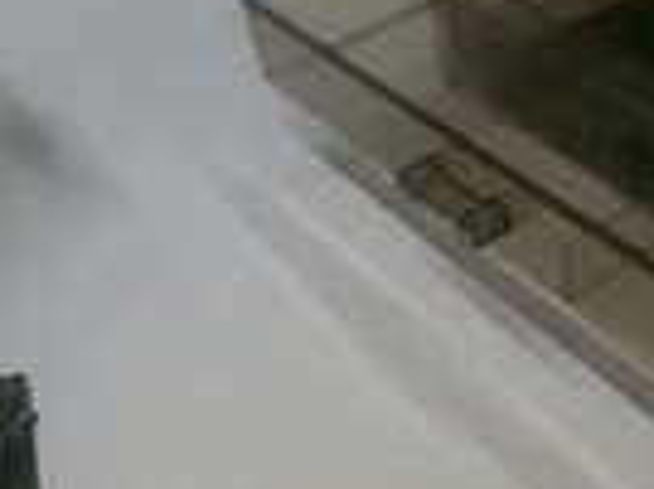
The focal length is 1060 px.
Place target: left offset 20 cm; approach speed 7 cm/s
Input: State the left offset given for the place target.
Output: The left offset for the place target is 20 cm.
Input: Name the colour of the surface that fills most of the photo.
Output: White or light grey
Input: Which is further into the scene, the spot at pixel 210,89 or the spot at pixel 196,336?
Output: The spot at pixel 210,89
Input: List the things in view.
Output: Translucent plastic container with a small handle, pale surface, dark object at the lower left edge
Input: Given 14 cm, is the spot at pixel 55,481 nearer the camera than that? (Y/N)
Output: N
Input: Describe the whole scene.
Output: A translucent brownish plastic container with a small protruding handle sits at the upper right on a pale surface. A dark object pokes in at the lower left edge, and soft shadows fall across the surface. The picture is blurry.
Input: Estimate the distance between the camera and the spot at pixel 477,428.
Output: 25.8 cm
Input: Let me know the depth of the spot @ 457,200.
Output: 26.0 cm
